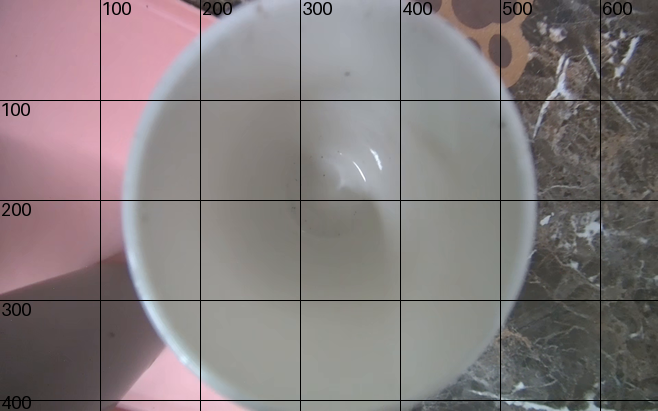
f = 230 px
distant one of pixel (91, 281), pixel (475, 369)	pixel (475, 369)
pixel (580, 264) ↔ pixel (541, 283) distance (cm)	4.1
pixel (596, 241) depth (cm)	20.8
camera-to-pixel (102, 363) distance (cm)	10.9
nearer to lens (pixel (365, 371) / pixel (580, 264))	pixel (365, 371)
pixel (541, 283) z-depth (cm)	20.4
